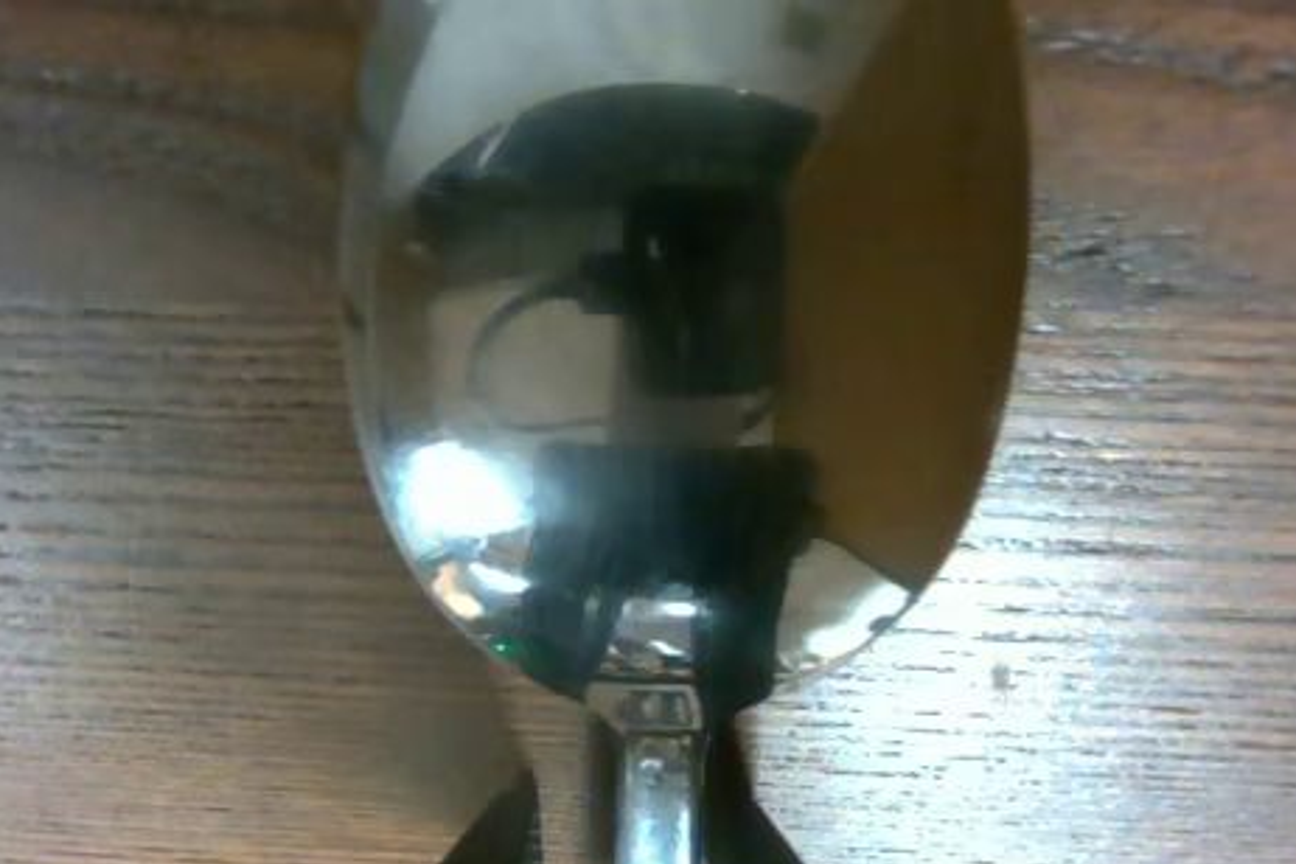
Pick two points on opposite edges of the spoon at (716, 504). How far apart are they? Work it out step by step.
Real size ≈ 4.6 cm
Edge pixels: (382, 504), (969, 504)
Size in the image = 969 − 382 = 587 px
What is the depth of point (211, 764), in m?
0.096
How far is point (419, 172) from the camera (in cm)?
6.2
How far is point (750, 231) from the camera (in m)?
0.062
